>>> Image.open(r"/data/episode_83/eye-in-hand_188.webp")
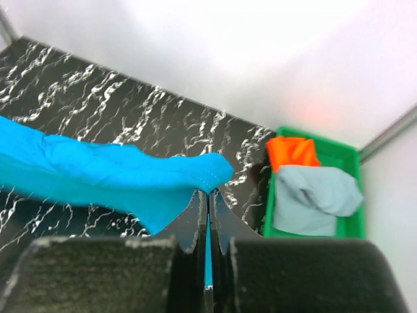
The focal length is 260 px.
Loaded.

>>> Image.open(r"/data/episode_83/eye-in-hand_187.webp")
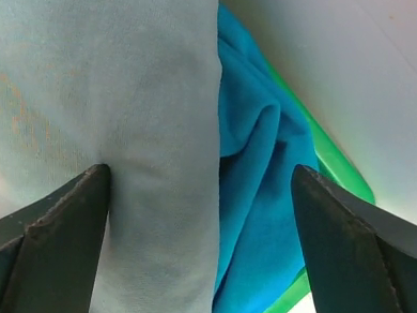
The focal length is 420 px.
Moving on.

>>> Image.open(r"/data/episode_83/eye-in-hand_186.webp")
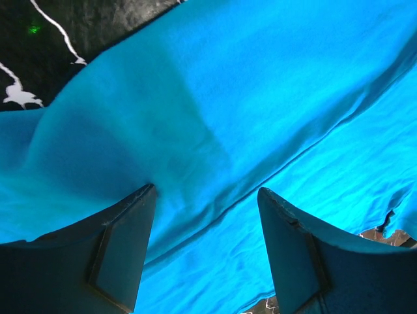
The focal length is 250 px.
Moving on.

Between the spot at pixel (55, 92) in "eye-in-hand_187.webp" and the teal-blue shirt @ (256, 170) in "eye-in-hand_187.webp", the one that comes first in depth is the spot at pixel (55, 92) in "eye-in-hand_187.webp".
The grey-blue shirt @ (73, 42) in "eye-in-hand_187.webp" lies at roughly 12cm from the camera.
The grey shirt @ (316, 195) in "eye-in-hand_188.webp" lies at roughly 59cm from the camera.
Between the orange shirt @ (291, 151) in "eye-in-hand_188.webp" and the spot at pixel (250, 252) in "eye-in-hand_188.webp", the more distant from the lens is the orange shirt @ (291, 151) in "eye-in-hand_188.webp".
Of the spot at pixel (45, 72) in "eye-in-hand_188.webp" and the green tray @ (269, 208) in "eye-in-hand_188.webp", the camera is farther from the spot at pixel (45, 72) in "eye-in-hand_188.webp".
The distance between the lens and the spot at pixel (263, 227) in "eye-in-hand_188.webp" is 65cm.
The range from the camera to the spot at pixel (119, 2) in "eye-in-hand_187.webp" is 12cm.
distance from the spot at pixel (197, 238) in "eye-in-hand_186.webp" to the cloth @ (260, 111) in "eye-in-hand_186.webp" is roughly 11cm
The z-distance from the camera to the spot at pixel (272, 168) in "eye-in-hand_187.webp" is 17cm.
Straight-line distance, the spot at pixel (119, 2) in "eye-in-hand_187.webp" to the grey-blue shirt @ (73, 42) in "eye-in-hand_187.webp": 2cm.
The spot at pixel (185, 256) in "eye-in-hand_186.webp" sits 20cm from the camera.
